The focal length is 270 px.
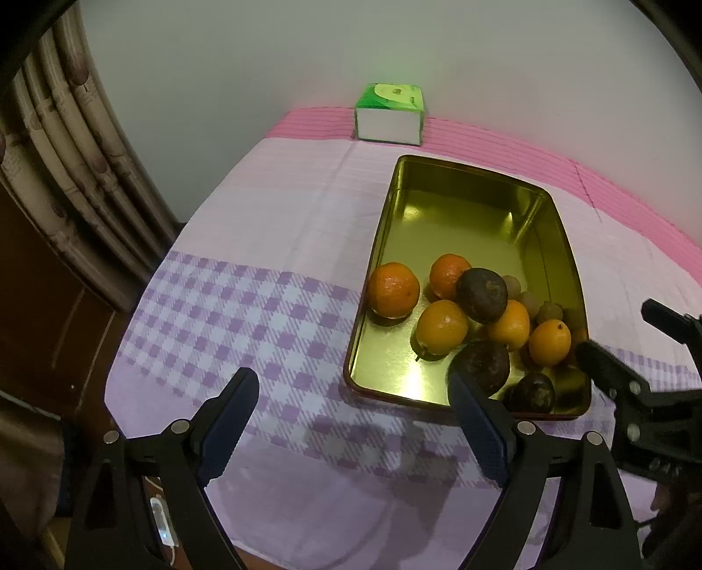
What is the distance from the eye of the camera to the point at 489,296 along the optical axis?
164mm

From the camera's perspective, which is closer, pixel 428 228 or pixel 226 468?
pixel 226 468

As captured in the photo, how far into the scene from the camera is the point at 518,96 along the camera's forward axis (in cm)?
29.6

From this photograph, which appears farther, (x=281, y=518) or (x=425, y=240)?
(x=425, y=240)

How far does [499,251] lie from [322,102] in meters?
0.430

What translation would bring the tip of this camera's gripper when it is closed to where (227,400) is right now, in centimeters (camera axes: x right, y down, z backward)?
(-4.3, 0.1, 5.0)

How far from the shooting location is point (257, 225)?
269 millimetres

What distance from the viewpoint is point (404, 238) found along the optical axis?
249 millimetres

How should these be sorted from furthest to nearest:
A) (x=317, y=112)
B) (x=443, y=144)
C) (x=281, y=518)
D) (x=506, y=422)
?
1. (x=317, y=112)
2. (x=443, y=144)
3. (x=281, y=518)
4. (x=506, y=422)

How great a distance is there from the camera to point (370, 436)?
16.8 centimetres

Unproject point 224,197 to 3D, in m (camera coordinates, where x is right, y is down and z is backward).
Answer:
(-0.163, -0.127, -0.302)

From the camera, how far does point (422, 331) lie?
7.00 inches

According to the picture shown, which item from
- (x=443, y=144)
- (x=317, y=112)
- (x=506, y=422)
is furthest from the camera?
(x=317, y=112)

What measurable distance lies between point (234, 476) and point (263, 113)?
0.623 m

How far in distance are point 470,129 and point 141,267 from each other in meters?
1.099

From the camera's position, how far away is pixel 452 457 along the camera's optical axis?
0.512 feet

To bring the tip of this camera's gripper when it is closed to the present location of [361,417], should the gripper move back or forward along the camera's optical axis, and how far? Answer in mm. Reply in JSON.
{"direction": "forward", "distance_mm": 44}

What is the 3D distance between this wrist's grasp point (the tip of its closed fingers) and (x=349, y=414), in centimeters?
6.6

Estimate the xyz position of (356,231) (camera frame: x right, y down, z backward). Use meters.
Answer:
(0.005, -0.063, -0.256)

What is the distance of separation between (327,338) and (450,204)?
0.198 m

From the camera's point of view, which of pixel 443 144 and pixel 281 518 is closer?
pixel 281 518

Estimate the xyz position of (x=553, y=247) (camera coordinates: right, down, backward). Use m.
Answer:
(0.200, -0.048, -0.208)

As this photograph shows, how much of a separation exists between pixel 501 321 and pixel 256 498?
221 mm

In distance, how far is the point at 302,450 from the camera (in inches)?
6.47

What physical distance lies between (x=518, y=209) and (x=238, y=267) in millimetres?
312

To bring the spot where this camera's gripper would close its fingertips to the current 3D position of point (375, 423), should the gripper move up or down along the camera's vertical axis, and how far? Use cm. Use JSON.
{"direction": "down", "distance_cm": 5.3}

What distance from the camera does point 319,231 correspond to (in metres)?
0.258
